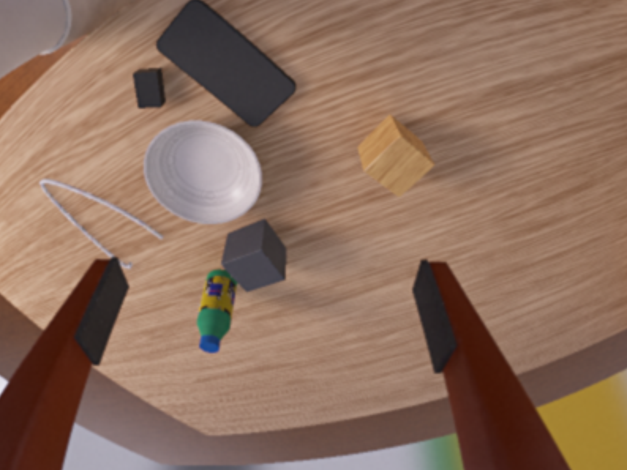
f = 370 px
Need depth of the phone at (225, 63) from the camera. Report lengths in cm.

Maybe 35.9 cm.

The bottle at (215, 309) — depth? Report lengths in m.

The bottle at (215, 309) sits about 0.519 m away.

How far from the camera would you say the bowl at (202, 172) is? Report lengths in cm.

45.4 cm.

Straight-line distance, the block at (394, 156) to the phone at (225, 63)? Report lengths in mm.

About 206 mm.

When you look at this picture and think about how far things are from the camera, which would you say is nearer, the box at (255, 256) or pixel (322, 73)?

Pixel (322, 73) is closest.

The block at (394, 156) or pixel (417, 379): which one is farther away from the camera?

Pixel (417, 379) lies farther out.

